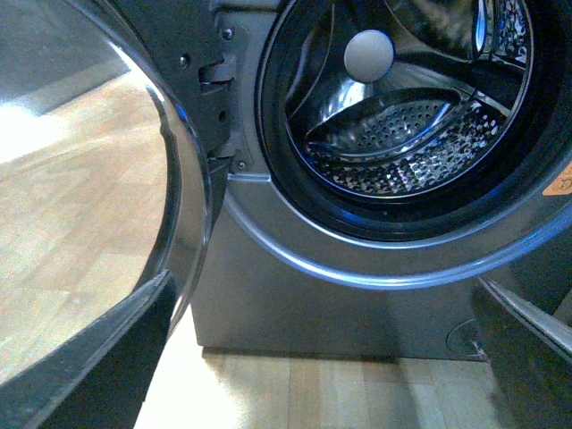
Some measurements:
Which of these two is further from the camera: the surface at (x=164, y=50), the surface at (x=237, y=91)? The surface at (x=237, y=91), I'd say.
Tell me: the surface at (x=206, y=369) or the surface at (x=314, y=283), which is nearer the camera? I'd say the surface at (x=314, y=283).
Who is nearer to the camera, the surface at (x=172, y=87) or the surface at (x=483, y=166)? The closer one is the surface at (x=172, y=87).
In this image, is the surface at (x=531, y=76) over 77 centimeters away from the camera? No
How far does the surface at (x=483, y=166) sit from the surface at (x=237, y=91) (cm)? They're about 36.4 centimeters apart.
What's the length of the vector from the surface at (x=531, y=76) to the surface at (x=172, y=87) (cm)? Approximately 42.8 centimeters.
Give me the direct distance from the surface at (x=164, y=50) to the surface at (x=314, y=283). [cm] 39.3 centimeters or so.
